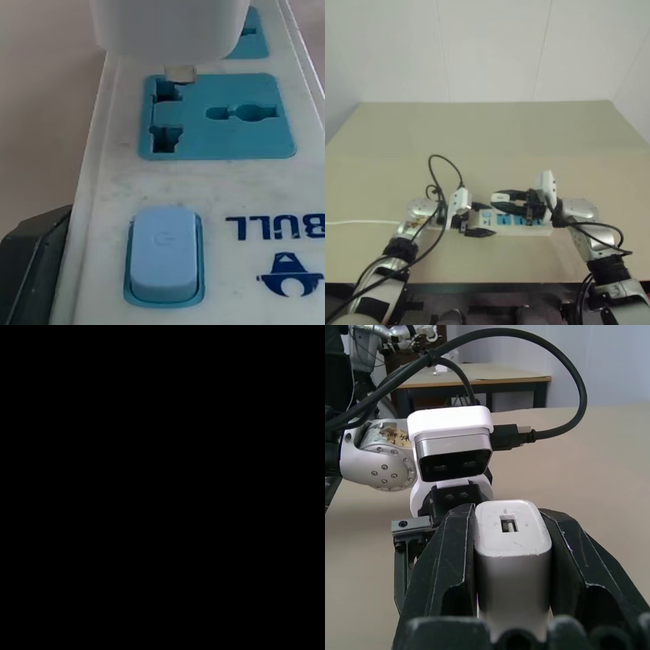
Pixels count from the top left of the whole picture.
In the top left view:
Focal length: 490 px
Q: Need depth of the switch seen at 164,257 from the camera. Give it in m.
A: 0.080
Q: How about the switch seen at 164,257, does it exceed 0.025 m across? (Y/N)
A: N
